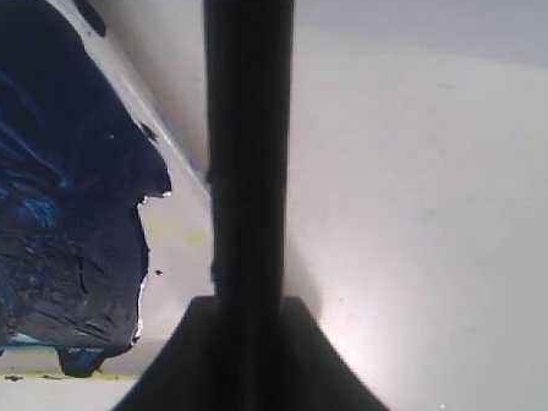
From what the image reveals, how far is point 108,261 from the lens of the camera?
244 millimetres

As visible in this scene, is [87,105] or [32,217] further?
[32,217]

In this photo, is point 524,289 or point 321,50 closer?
point 321,50

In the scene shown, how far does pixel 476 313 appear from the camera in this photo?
0.665 feet

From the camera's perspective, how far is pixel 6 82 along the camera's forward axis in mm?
190

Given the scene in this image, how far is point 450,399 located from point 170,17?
0.581 ft

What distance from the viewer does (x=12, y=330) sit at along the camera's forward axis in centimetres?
31.7

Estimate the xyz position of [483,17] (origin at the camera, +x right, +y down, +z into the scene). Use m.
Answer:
(0.046, -0.042, 0.135)

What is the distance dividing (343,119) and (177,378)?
101mm

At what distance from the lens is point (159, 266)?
236mm

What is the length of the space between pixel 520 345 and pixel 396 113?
0.098 metres

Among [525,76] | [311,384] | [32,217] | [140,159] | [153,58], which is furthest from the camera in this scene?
[32,217]

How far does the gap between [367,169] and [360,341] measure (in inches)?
3.36

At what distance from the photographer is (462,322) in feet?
0.681

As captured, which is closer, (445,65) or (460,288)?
(445,65)

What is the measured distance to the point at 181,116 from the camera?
0.180 m

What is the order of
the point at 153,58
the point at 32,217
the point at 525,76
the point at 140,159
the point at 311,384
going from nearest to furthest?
the point at 311,384 → the point at 525,76 → the point at 153,58 → the point at 140,159 → the point at 32,217

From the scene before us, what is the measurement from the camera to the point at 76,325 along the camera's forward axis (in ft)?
0.953

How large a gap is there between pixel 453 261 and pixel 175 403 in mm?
132

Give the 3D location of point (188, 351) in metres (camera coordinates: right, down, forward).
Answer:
(-0.012, 0.021, 0.088)

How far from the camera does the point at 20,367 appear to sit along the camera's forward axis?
333 mm

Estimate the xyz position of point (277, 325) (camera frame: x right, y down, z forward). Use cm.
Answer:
(0.0, 1.9, 9.6)

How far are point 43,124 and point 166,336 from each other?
11.7 cm
